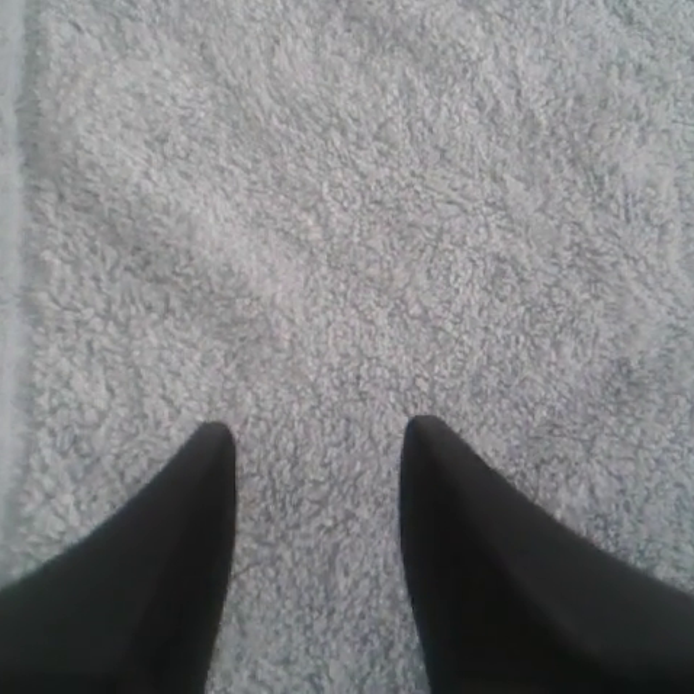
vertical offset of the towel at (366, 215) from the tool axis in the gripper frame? 31 mm up.
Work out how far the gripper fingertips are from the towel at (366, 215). 86 mm.
